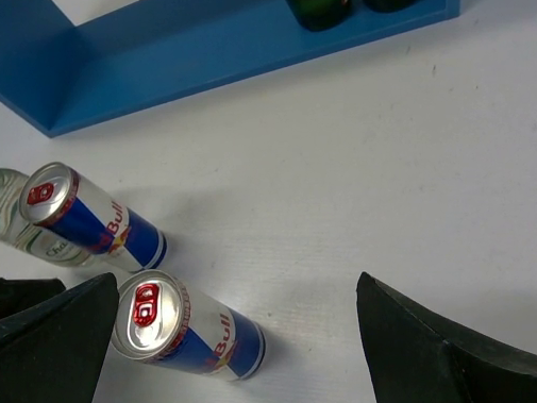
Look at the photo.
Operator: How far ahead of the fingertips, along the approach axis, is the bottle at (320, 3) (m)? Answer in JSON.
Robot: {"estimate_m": 0.356}
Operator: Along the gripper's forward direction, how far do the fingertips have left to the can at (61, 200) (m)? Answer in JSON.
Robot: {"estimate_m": 0.131}
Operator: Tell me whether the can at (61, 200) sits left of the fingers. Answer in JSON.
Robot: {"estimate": true}
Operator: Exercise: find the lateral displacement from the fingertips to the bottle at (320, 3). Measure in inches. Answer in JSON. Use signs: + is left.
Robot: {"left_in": -2.8}
